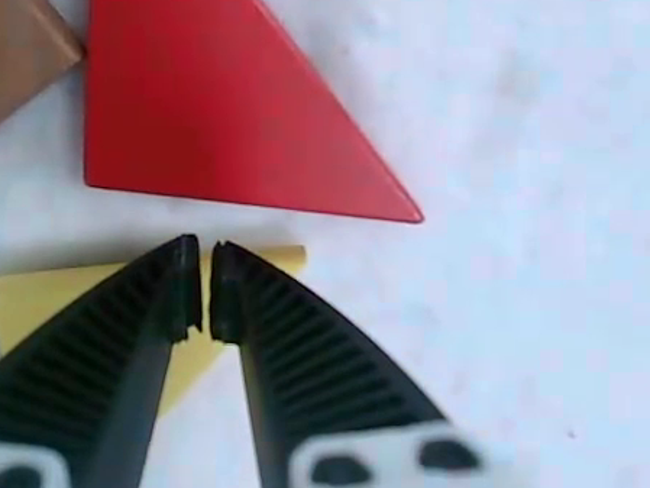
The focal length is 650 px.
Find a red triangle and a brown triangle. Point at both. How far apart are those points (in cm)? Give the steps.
Red triangle: at (210, 109), depth ≈ 11.9 cm
Brown triangle: at (10, 44), depth ≈ 11.5 cm
Difference in the image plane ≈ 3.7 cm
Depth difference = 11.9 - 11.5 = 0.4 cm
Straight-line distance = sqrt(difference in the image plane^2 + depth difference^2) = sqrt(3.7^2 + 0.4^2) = 3.7 cm
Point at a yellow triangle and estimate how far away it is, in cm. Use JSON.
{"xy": [28, 300], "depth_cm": 13.5}
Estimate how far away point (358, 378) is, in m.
0.09
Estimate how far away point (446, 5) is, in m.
0.12
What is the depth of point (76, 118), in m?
0.13
